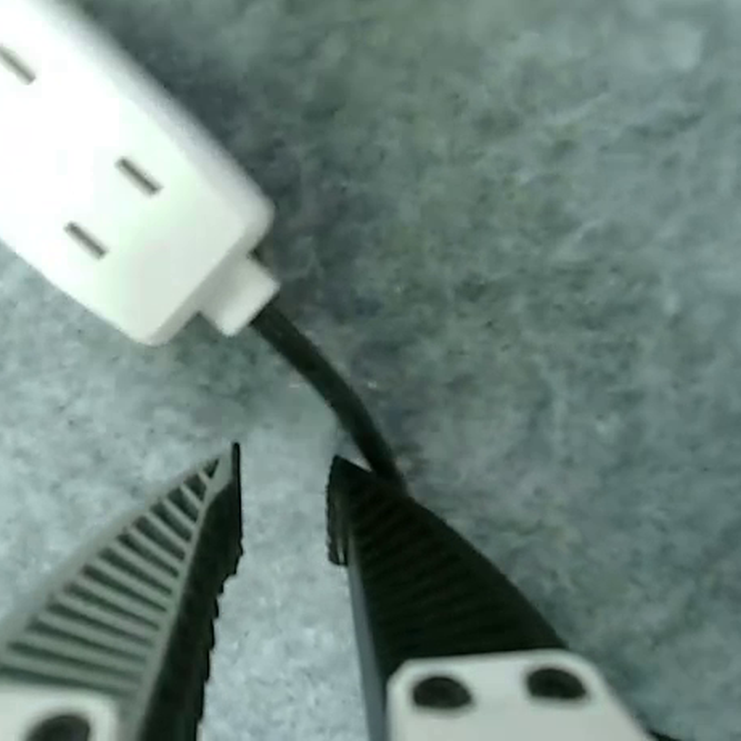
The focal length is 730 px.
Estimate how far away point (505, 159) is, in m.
0.107
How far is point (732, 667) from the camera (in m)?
0.130
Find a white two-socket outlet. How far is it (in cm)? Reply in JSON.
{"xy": [32, 121], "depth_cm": 9.2}
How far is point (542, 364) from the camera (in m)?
0.116
